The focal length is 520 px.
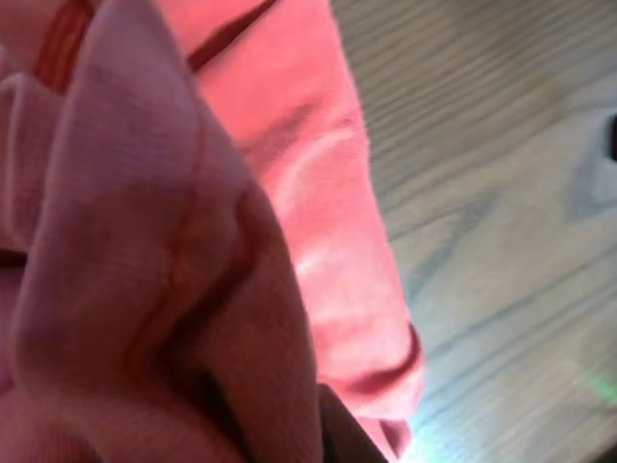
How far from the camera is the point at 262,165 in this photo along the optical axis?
0.155 m

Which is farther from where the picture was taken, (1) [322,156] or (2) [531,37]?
(2) [531,37]

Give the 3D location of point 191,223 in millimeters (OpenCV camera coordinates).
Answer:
(-19, -1, 83)

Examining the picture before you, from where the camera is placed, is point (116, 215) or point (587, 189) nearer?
point (116, 215)

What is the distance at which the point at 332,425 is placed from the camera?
75 millimetres

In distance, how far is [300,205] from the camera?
162mm

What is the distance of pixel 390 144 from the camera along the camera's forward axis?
22.3 centimetres

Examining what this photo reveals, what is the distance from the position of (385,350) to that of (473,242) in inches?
3.63

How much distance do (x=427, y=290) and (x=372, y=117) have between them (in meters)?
0.086

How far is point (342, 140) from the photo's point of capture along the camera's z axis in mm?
167

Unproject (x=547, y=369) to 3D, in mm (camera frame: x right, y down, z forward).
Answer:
(128, 74, 290)

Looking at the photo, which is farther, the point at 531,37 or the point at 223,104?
the point at 531,37

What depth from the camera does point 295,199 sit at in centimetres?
16.1

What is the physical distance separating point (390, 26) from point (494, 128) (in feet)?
0.227

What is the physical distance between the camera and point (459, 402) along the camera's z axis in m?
0.273

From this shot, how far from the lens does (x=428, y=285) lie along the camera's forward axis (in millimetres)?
248

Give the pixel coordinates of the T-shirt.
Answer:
[72, 258]
